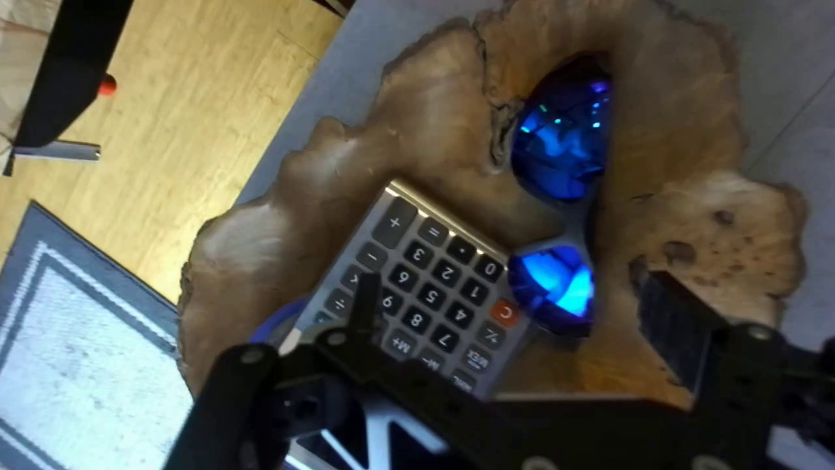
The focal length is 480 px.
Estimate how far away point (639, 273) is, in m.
0.24
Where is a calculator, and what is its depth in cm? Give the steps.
Position in the image: (456, 324)
Endpoints: (340, 253), (509, 360)
Span in pixels = √((509 - 340)² + (360 - 253)²) = 200 px
Real span ≈ 10.5 cm
Depth = focal length · real span / span in pixels = 480 · 10.5 / 200 = 25.2 cm
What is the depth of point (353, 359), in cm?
10.7
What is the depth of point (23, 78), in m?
0.31
